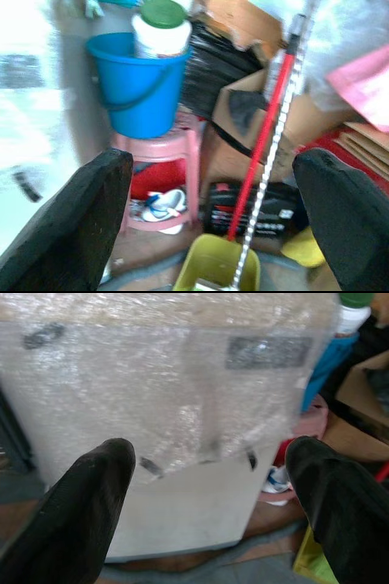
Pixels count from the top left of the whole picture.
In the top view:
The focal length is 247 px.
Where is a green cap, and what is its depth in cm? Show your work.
Position in the image: (162, 25)
Endpoints: (140, 14), (187, 14)
Apparent span = 187 − 140 = 47 px
Actual span ≈ 10.9 cm
Depth = focal length × actual span ÷ apparent span = 247 × 10.9 ÷ 47 = 57.3 cm
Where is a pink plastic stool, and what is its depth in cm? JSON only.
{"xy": [162, 155], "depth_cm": 75.1}
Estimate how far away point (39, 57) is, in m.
0.36
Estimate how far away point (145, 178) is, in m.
0.92
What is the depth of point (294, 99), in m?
0.67
